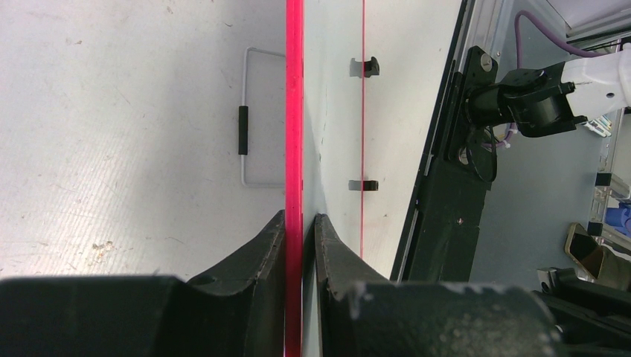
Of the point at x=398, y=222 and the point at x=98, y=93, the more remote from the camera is the point at x=398, y=222.
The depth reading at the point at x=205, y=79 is 333 mm.
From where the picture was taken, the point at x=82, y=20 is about 283 mm away.
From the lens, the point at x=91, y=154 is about 289 mm away.
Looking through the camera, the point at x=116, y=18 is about 294 mm away.
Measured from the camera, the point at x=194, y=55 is 327 mm away.
